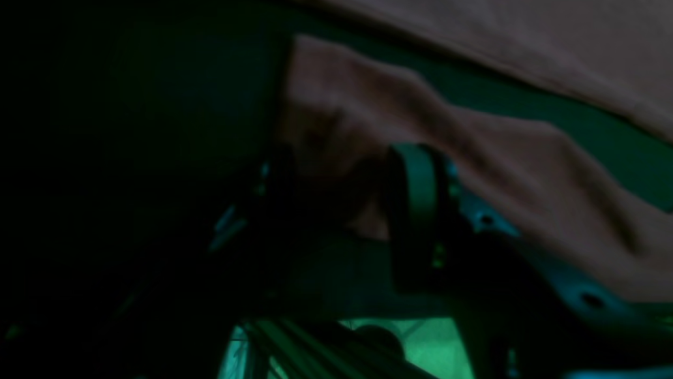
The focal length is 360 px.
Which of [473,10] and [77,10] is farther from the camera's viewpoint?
[473,10]

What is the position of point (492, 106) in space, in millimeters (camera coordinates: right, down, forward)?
(78, -42, 174)

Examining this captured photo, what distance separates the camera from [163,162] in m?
0.109

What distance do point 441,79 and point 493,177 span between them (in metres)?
0.052

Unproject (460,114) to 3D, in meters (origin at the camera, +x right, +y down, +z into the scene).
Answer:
(0.057, -0.034, 0.159)

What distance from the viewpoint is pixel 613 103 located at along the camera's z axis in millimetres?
222

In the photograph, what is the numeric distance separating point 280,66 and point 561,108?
0.552 ft

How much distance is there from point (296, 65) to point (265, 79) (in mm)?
13

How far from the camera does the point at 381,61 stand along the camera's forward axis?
0.145 m

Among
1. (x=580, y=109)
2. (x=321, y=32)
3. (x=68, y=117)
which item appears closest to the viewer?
(x=68, y=117)

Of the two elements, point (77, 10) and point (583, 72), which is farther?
point (583, 72)

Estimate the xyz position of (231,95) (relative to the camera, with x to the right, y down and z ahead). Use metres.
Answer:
(-0.035, -0.031, 0.119)

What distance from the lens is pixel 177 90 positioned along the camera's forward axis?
11.2 cm

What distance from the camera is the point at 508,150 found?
17.5 centimetres

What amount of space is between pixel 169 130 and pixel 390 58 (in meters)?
0.090

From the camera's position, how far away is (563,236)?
18.6 centimetres

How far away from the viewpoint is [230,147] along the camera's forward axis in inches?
4.65

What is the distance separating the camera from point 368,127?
0.135 metres

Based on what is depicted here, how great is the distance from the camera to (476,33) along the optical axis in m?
0.168

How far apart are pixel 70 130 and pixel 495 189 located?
0.540ft

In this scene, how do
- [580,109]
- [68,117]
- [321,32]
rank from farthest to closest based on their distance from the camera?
1. [580,109]
2. [321,32]
3. [68,117]

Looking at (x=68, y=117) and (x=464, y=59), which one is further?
(x=464, y=59)

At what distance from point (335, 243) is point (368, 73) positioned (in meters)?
0.068
